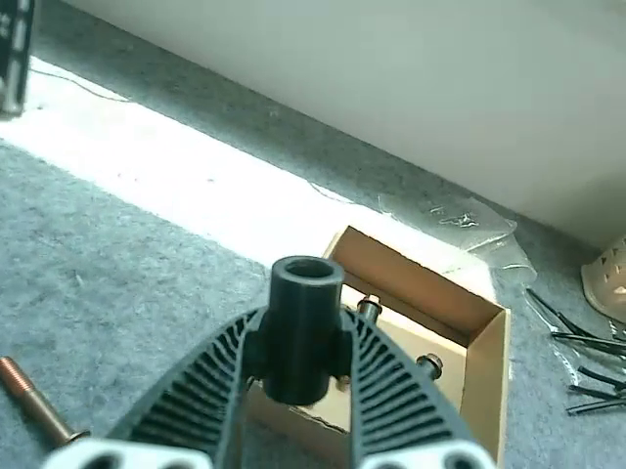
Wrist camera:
(1) How far do you reckon the bolt near (33, 402) is from the black sleeve near (304, 327)? Answer in a sentence.
Solution: Going straight from the bolt near (33, 402) to the black sleeve near (304, 327) covers 0.209 metres.
(2) Find the distance between the black sleeve near (304, 327) and the camera. Answer in a sentence.
Solution: The black sleeve near (304, 327) is at a depth of 0.109 metres.
(3) Work out how far the surface at (19, 365) is from the camera's viewpoint. Answer in a sentence.
Solution: From the viewpoint of this photo, the surface at (19, 365) is 0.250 metres away.
